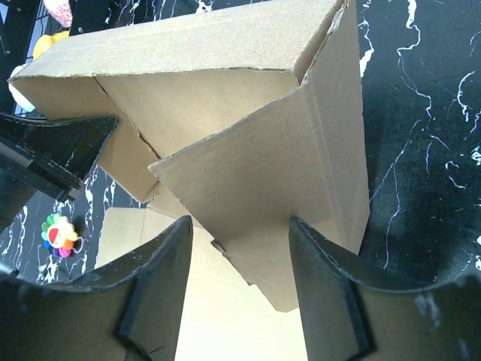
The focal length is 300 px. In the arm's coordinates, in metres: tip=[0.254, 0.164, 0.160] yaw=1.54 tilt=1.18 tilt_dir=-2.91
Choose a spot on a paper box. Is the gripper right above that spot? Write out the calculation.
Paper box: pixel (264, 162)
Where the gripper would land: (240, 222)
Offset right in the image ≈ 0.027 m
Offset up in the image ≈ 0.021 m
Image right, in the arm's axes = (cos(yaw), sin(yaw)) = (cos(1.54), sin(1.54)) = (0.031, 1.000)
Image up, in the arm's axes = (-sin(yaw), cos(yaw)) = (-1.000, 0.031)
Move = offset right × image right + offset up × image up = 0.027 × (0.031, 1.000) + 0.021 × (-1.000, 0.031) = (-0.020, 0.028) m
New position = tip + move = (0.254, 0.164) + (-0.020, 0.028) = (0.234, 0.192) m
Distance to move = √((-0.020)² + 0.028²) = 0.034 m
Lined up (within 0.02 m)? 0.034 ≥ 0.02, so no
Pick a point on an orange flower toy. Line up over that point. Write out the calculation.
Orange flower toy: pixel (58, 235)
Where the gripper would land: (240, 222)
Offset right in the image ≈ -0.428 m
Offset up in the image ≈ 0.016 m (measured in the arm's xy plane; from this camera angle, the point appears below the landing spot)
Image right, in the arm's axes = (cos(yaw), sin(yaw)) = (cos(1.54), sin(1.54)) = (0.031, 1.000)
Image up, in the arm's axes = (-sin(yaw), cos(yaw)) = (-1.000, 0.031)
Move = offset right × image right + offset up × image up = -0.428 × (0.031, 1.000) + 0.016 × (-1.000, 0.031) = (-0.029, -0.428) m
New position = tip + move = (0.254, 0.164) + (-0.029, -0.428) = (0.225, -0.264) m
Distance to move = √((-0.029)² + (-0.428)²) = 0.429 m
Lined up already (within 0.02 m)? 0.429 ≥ 0.02, so no
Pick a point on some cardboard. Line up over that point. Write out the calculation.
Cardboard: pixel (231, 323)
Where the gripper would land: (240, 222)
Offset right in the image ≈ -0.106 m
Offset up in the image ≈ -0.085 m
Image right, in the arm's axes = (cos(yaw), sin(yaw)) = (cos(1.54), sin(1.54)) = (0.031, 1.000)
Image up, in the arm's axes = (-sin(yaw), cos(yaw)) = (-1.000, 0.031)
Move = offset right × image right + offset up × image up = -0.106 × (0.031, 1.000) + (-0.085) × (-1.000, 0.031) = (0.082, -0.109) m
New position = tip + move = (0.254, 0.164) + (0.082, -0.109) = (0.336, 0.055) m
Distance to move = √(0.082² + (-0.109)²) = 0.136 m
Lined up already (within 0.02 m)? 0.136 ≥ 0.02, so no
